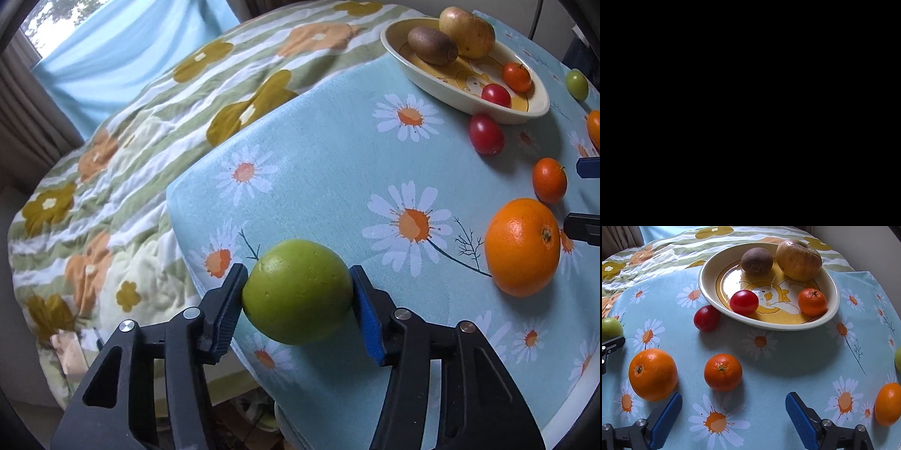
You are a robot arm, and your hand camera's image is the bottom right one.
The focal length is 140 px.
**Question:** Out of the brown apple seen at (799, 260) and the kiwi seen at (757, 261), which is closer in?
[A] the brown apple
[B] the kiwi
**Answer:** A

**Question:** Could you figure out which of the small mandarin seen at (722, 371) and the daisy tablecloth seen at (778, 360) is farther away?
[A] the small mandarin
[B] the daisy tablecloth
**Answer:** B

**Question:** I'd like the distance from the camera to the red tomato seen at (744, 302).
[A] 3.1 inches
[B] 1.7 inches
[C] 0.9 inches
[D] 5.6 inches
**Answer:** D

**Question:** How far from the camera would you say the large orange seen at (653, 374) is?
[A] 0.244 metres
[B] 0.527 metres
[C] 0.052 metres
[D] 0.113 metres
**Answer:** D

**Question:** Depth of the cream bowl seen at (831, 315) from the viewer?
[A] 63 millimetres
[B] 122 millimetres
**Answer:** B

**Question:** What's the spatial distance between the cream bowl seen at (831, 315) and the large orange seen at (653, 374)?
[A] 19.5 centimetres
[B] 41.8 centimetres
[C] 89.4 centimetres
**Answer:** A

